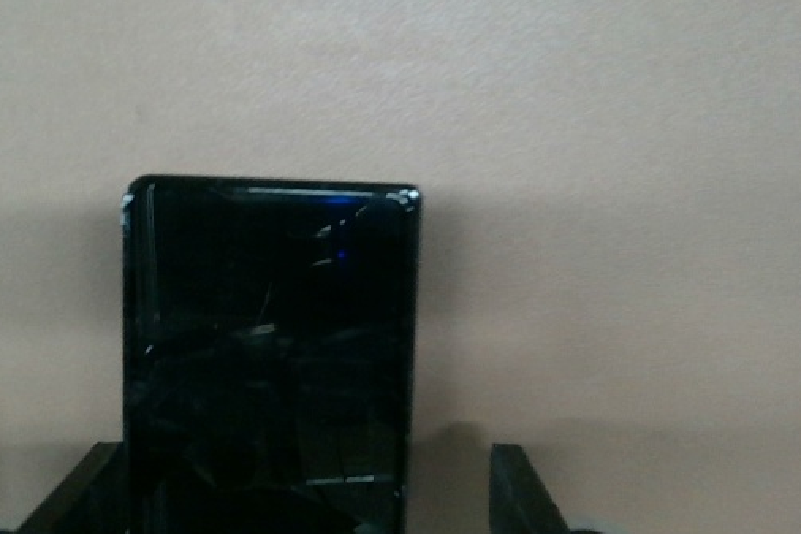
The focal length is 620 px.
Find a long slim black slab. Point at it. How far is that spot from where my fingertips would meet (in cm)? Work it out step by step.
Where the fingertips would meet: at (310, 457), depth ≈ 16.4 cm
Long slim black slab: at (274, 346), depth ≈ 14.4 cm
Ahead = object depth - fingertip depth = 14.4 - 16.4 = -2.0 cm
Right of the fingertips ≈ -0.7 cm
Down from the fingertips ≈ -3.4 cm
Distance = sqrt(ahead^2 + right^2 + down^2) = sqrt((-2.0)^2 + (-0.7)^2 + (-3.4)^2) = 4.0 cm
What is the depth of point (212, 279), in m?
0.142
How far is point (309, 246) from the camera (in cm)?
14.1
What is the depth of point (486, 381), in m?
0.160
